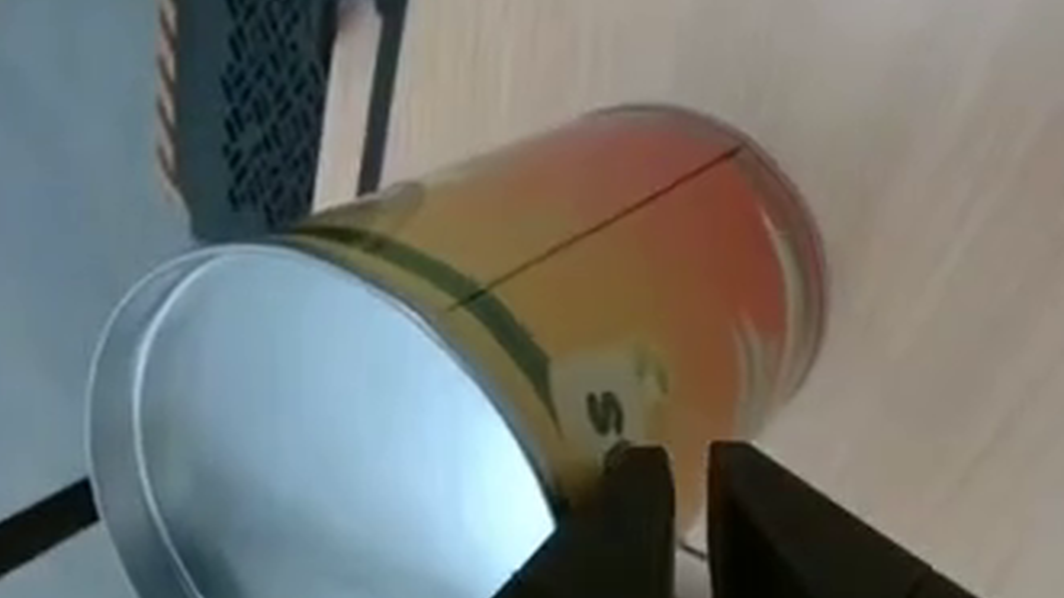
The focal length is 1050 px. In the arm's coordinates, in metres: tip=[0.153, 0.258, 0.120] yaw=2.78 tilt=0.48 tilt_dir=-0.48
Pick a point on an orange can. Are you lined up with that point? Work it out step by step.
Orange can: at (512, 409)
Where the gripper would land: (867, 294)
Gap right in the image ≈ -0.013 m
Gap up in the image ≈ 0.010 m (measured in the arm's xy plane; from this camera angle, the point appears below the landing spot)
Image right, in the arm's axes = (cos(yaw), sin(yaw)) = (cos(2.78), sin(2.78)) = (-0.935, 0.354)
Image up, in the arm's axes = (-sin(yaw), cos(yaw)) = (-0.354, -0.935)
Move = gap right × image right + gap up × image up = -0.013 × (-0.935, 0.354) + 0.010 × (-0.354, -0.935) = (0.009, -0.014) m
New position = tip + move = (0.153, 0.258) + (0.009, -0.014) = (0.162, 0.244) m
Length of the move = √(0.009² + (-0.014)²) = 0.017 m
Lined up (within 0.02 m)? 0.017 < 0.02, so yes
